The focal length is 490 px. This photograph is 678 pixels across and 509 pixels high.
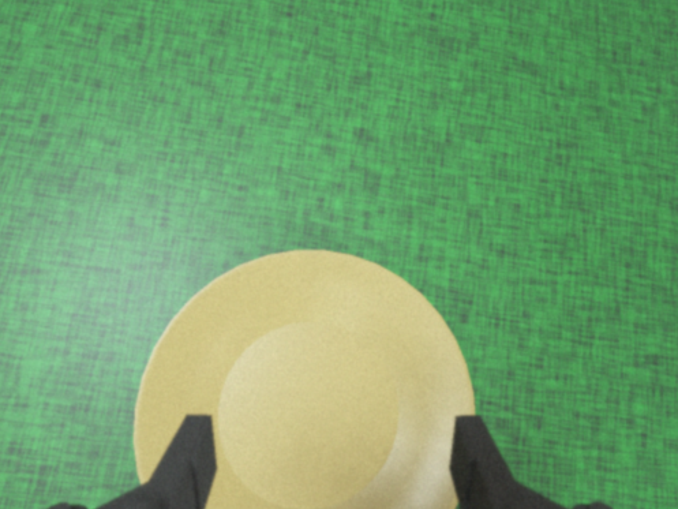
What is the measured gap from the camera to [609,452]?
0.316 metres

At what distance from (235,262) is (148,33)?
17.4 centimetres

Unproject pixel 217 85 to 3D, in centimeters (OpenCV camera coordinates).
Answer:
(-8.4, -11.7, 34.1)

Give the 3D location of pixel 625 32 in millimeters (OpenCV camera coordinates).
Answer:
(233, -181, 394)

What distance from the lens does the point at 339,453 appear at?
29.2 cm

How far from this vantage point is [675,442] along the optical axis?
0.323m

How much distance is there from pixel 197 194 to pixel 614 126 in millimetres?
316

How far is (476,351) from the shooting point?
1.052 ft

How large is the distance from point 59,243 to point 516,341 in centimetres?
30.2

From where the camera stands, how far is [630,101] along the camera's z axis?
380mm

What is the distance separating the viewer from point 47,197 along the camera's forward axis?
31.0 cm

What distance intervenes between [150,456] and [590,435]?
0.900ft

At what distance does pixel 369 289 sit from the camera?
0.995 ft

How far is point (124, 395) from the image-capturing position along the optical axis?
0.289 meters

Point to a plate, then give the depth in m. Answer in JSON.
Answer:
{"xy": [310, 420], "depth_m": 0.294}
